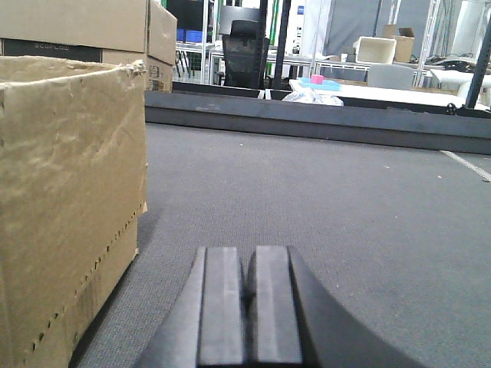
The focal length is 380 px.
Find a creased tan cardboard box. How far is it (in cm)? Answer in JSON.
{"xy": [68, 192], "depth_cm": 23.3}
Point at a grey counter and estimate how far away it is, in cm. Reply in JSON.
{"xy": [322, 199], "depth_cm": 59.3}
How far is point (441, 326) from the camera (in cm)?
33.9
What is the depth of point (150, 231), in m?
0.460
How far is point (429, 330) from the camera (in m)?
0.332
